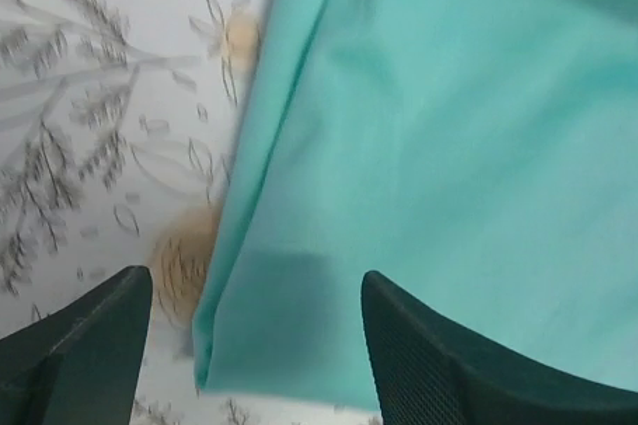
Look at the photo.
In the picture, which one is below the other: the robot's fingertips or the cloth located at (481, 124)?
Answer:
The robot's fingertips
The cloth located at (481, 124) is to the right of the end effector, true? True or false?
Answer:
True
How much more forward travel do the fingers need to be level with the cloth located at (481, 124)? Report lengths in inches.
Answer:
2.6
